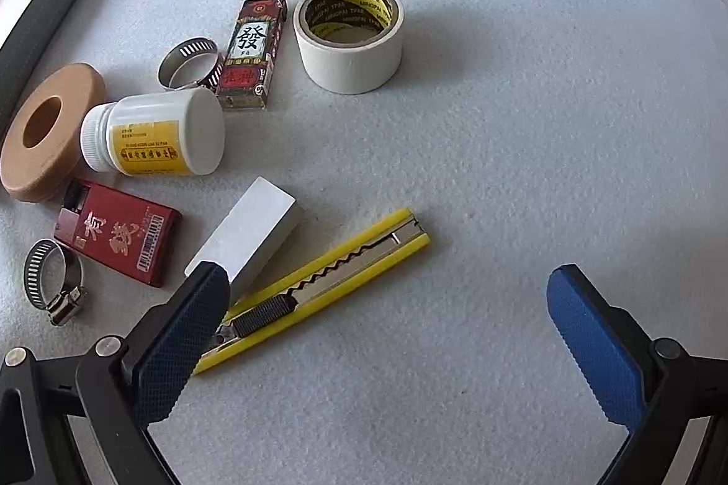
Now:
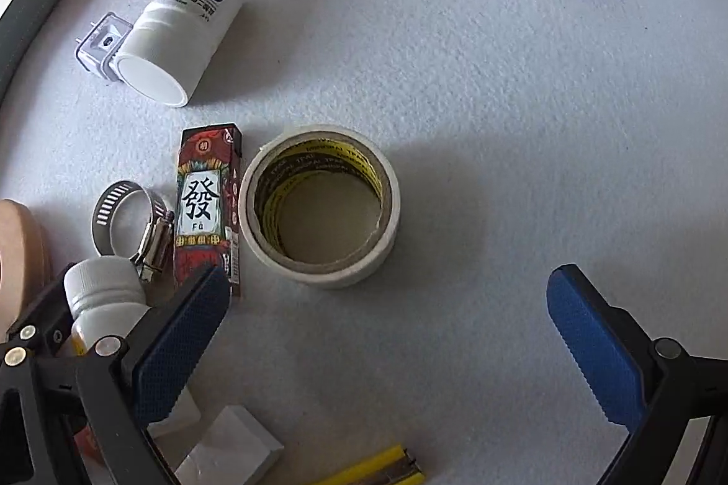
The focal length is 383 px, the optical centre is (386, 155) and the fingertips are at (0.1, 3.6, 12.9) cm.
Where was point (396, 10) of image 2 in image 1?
out of view
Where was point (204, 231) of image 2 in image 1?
[249, 56]
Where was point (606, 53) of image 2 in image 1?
out of view
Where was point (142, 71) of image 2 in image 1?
out of view
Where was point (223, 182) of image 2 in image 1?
[271, 28]
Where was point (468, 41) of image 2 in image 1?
out of view
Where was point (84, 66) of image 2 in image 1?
out of view
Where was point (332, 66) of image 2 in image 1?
out of view
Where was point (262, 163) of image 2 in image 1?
out of view
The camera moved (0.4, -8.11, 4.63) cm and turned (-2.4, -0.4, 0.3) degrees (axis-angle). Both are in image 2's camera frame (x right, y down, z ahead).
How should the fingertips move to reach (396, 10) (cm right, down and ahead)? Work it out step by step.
In image 1: out of view, so can't triangulate
Estimated depth ≈ 17.6 cm
Right of the camera ≈ 0.5 cm
Down from the camera ≈ -7.0 cm
Offset = (right, down, depth) - fingertips = (0.5, -7.0, 17.6) - (0.1, 3.6, 12.9) = (0.4, -10.6, 4.7) cm
Between the fingers? no
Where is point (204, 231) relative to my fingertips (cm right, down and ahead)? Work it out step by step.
In image 1: (249, 56)
Lens distortion: too large to triangulate
Estimated depth ≈ 12.2 cm
Right of the camera ≈ -6.4 cm
Down from the camera ≈ 2.7 cm
Offset = (right, down, depth) - fingertips = (-6.4, 2.7, 12.2) - (0.1, 3.6, 12.9) = (-6.5, -0.9, -0.7) cm
Between the fingers? no
